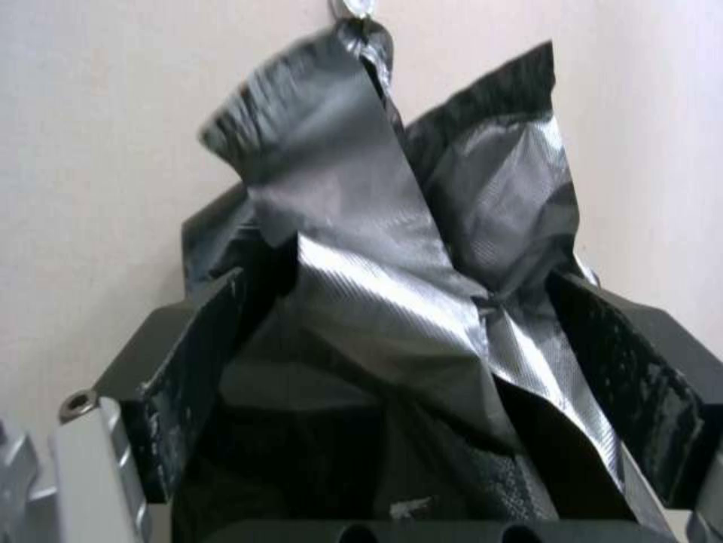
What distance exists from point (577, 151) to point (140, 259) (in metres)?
0.488

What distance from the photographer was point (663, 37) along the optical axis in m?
0.527

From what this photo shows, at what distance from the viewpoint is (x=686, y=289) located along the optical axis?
0.673m

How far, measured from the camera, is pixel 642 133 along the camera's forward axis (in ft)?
1.761

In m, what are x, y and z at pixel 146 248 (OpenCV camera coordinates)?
(-0.146, -0.011, 0.246)

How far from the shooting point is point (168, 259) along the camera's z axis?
25.2 cm

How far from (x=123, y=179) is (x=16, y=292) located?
0.077m

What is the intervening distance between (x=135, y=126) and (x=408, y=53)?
0.221 meters

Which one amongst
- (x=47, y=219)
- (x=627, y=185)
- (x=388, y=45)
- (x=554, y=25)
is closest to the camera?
(x=47, y=219)

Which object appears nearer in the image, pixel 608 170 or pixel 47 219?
pixel 47 219

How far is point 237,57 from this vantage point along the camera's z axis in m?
0.259

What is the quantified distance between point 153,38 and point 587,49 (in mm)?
472

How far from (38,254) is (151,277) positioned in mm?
61

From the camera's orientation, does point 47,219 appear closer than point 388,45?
Yes

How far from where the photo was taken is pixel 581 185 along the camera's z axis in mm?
477

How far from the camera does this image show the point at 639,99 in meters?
0.521

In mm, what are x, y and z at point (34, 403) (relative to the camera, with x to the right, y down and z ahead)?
(-205, 62, 226)

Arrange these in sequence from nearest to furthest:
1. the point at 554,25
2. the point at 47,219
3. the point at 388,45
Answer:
the point at 47,219
the point at 388,45
the point at 554,25

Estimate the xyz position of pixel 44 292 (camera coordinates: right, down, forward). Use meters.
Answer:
(-0.195, 0.010, 0.222)

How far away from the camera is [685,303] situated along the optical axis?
2.220 ft

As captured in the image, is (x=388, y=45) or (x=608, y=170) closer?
(x=388, y=45)

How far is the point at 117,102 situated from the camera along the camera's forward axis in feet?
0.750

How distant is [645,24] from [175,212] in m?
0.615
